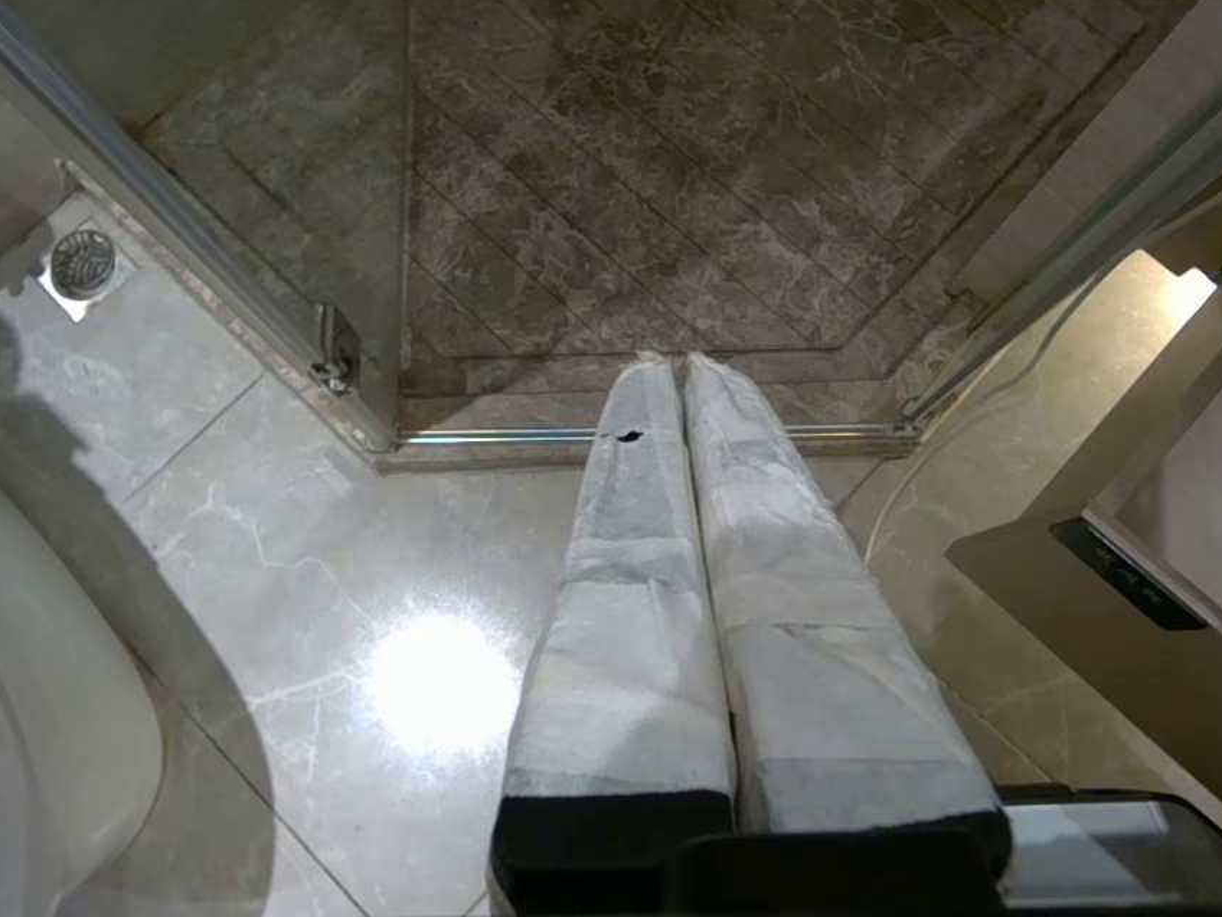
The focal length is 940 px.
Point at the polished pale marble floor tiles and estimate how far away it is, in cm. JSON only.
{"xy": [365, 623], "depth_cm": 101.1}
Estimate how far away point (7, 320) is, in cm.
109.5
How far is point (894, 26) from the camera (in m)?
1.160
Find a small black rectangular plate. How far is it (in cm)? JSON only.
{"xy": [1129, 577], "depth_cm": 58.6}
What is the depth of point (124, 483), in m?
1.049
